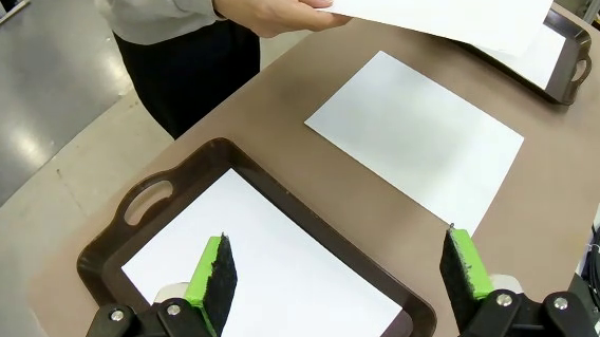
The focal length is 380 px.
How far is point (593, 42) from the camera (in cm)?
74.0
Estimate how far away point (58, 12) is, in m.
2.12
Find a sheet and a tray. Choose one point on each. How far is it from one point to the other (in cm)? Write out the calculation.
Sheet: pixel (436, 147), depth: about 56.6 cm
Tray: pixel (102, 260), depth: about 43.5 cm
Gap across the image: about 49.6 cm
Depth gap = 56.6 - 43.5 = 13.1 cm
Straight-line distance = sqrt(gap across the image^2 + depth gap^2) = sqrt(49.6^2 + 13.1^2) = 51.3 cm
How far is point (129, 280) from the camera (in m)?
0.42
